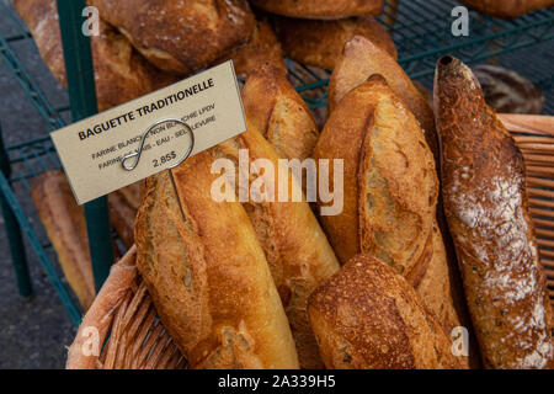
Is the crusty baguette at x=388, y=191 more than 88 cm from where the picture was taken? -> no
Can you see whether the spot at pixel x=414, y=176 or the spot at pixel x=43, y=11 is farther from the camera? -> the spot at pixel x=43, y=11
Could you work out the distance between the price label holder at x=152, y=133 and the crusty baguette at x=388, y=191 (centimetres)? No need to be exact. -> 18 cm
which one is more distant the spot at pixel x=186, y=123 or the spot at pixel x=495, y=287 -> the spot at pixel x=495, y=287
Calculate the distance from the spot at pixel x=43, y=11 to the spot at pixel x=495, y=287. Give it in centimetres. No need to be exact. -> 49 cm
